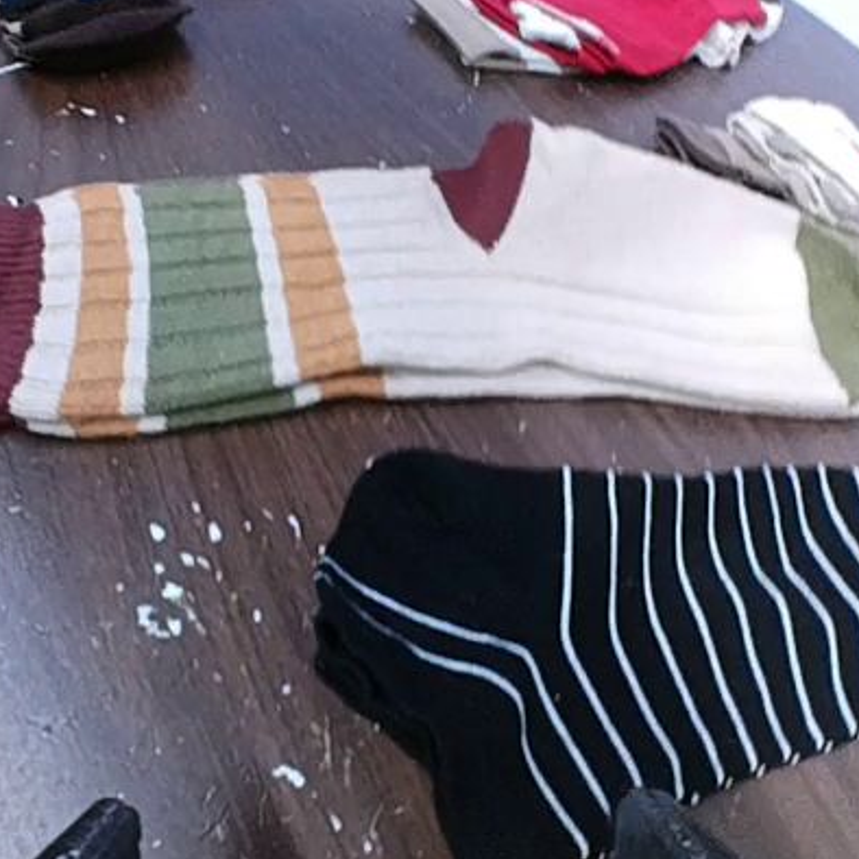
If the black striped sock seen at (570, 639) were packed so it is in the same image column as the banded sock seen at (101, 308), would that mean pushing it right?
no
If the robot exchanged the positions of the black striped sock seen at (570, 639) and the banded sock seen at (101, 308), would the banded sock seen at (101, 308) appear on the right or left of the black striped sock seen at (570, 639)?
right
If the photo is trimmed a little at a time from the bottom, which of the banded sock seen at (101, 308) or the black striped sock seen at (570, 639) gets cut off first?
the black striped sock
